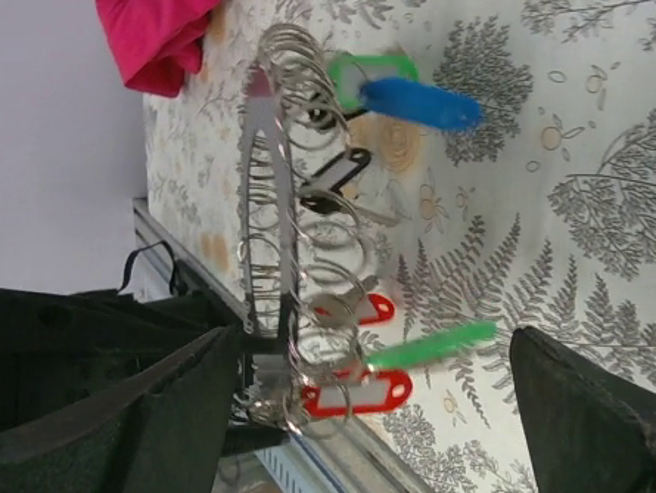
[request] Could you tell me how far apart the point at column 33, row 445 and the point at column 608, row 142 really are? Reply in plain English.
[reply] The real-world distance between the point at column 33, row 445 and the point at column 608, row 142 is approximately 19 cm.
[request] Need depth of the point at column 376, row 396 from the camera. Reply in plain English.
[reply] Relative to the camera, the point at column 376, row 396 sits at a depth of 23 cm.
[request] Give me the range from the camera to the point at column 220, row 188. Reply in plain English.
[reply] The distance between the lens and the point at column 220, row 188 is 53 cm.
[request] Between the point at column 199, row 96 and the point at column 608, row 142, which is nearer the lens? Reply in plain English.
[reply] Of the point at column 608, row 142 and the point at column 199, row 96, the one in front from the camera's view is the point at column 608, row 142.
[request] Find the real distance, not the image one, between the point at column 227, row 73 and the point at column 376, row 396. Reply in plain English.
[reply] The direct distance between the point at column 227, row 73 and the point at column 376, row 396 works out to 34 cm.
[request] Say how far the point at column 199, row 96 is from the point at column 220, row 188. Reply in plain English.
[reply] distance from the point at column 199, row 96 to the point at column 220, row 188 is roughly 9 cm
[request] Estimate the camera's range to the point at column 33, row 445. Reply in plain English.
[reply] From the viewpoint of this photo, the point at column 33, row 445 is 7 cm away.
